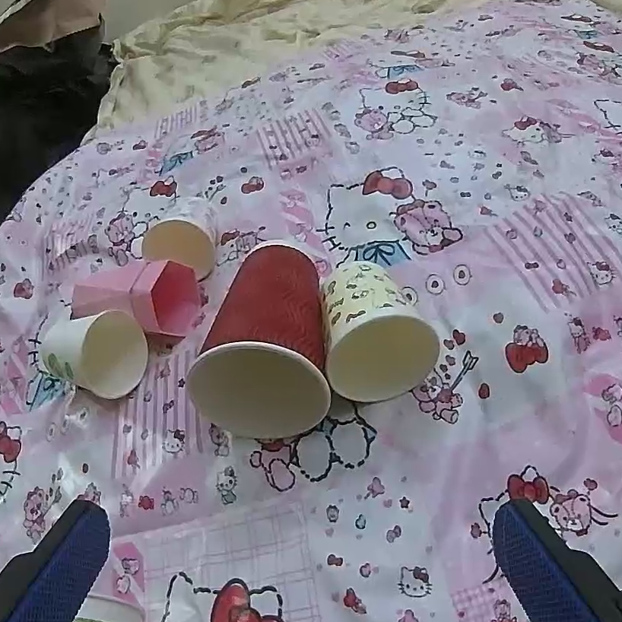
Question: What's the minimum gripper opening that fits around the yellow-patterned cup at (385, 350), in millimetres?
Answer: 62

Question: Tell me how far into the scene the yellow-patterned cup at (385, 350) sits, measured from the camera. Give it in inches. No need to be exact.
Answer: 11

